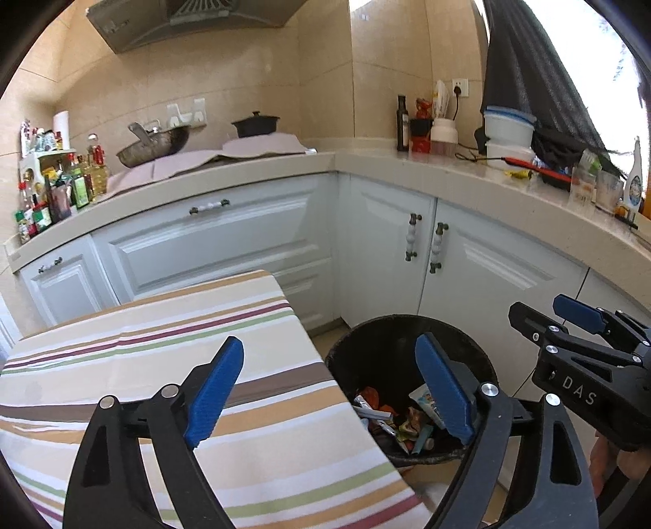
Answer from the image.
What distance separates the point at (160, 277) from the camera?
643 millimeters
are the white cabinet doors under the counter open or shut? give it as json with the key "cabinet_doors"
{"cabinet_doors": "shut"}
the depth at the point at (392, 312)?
742 millimeters
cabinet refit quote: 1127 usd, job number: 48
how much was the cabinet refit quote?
the cabinet refit quote was 1127 usd.
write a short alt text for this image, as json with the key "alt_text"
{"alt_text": "a kitchen corner with white cabinets, a beige counter, a striped table cover and a black trash bin, seen past black gripper arms with blue pads"}
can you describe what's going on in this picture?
it's a kitchen seen from a camera on a gripper, with black arms and blue pads showing in the foreground. there's a table with a striped cover, a black bin with some trash in it, and white cabinets under a beige counter. the counter holds bottles, pans and other kitchen stuff, with a range hood above and a window on the right.
